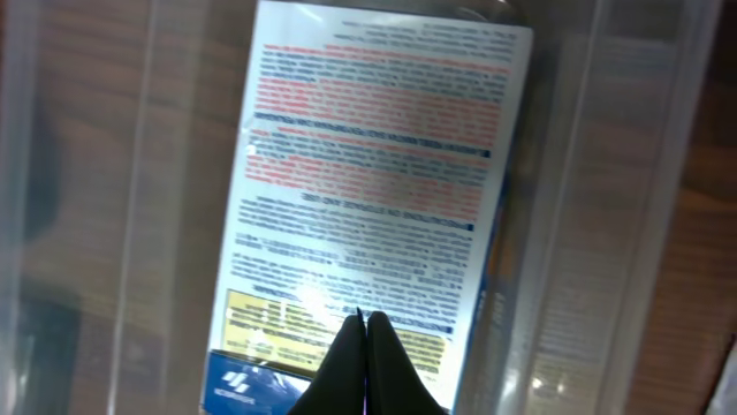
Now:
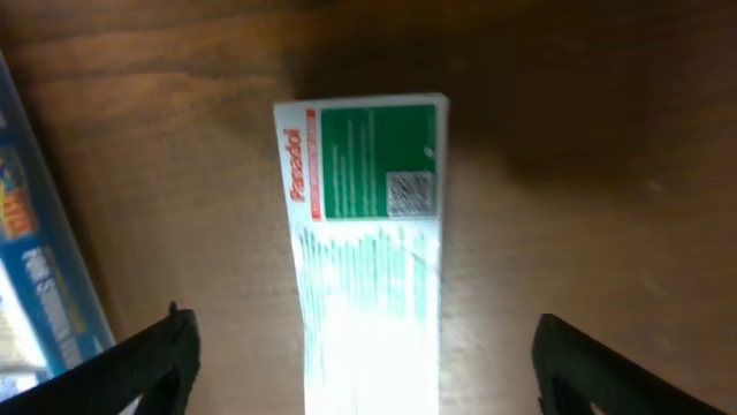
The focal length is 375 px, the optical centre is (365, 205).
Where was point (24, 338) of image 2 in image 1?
[453, 373]
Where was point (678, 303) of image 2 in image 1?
out of view
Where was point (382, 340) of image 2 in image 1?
out of view
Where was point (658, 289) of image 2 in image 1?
out of view
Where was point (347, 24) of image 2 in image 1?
out of view
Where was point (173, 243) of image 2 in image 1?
[568, 316]
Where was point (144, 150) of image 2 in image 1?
[588, 226]
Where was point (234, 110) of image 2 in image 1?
[699, 223]
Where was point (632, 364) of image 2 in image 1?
on the gripper
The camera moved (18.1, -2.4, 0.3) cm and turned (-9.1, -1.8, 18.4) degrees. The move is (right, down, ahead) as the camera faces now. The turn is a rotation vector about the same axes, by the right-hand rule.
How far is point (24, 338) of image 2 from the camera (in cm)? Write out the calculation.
Match in image 1: (453, 373)
Lens distortion: small
With the camera's turn undone = (453, 373) rotated by (9.1, 1.8, -18.4) degrees = (498, 272)
Shift in x = 498 - 24 = 474 px
Pixels from centre = 498 - 365 = 133 px
Depth = (focal length * move right - pixels from centre * move ahead) / shift = (375 * 18.1 - 133 * 0.3) / 474 = (6787.5 - 39.9) / 474 = 6747.6 / 474 = 14.2 cm
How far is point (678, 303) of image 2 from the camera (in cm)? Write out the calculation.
Match in image 1: out of view, so can't triangulate
Depth ≈ 13.8 cm
